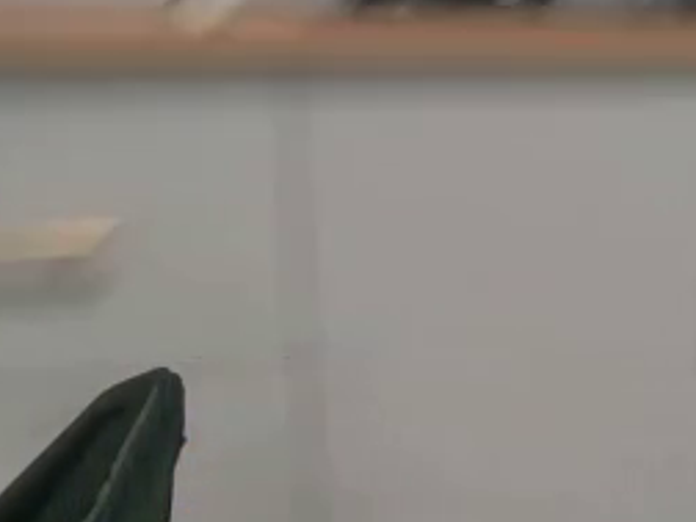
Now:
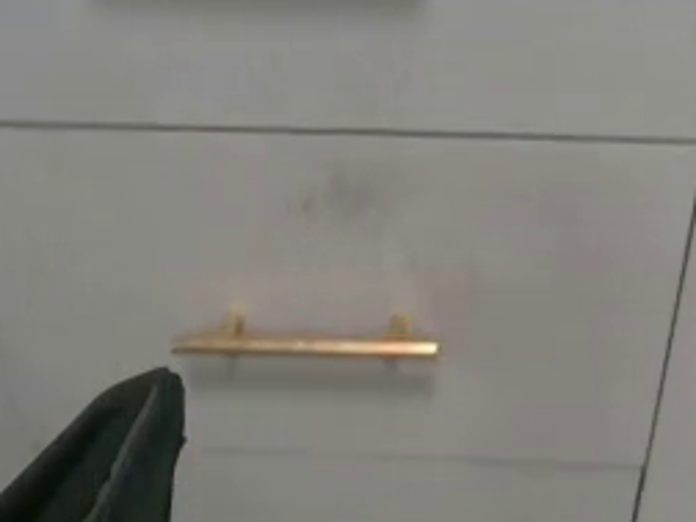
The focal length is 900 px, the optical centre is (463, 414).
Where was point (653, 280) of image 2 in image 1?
[308, 456]
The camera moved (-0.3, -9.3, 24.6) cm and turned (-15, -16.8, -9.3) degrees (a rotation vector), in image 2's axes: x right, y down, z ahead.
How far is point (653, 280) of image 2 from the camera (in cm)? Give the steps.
In image 1: (308, 456)
Lens distortion: small
With the camera's turn undone = (308, 456) rotated by (15, 16.8, 9.3) degrees = (589, 213)
Disparity in y = 213 - 280 = -67 px
Pixels from centre = 213 - 414 = -201 px
Depth = (focal length · move down - pixels from centre · move ahead) / disparity = (900 · (-9.3) - (-201) · 24.6) / (-67) = (-8370 - (-4944.6)) / (-67) = -3425.4 / (-67) = 51.1 cm
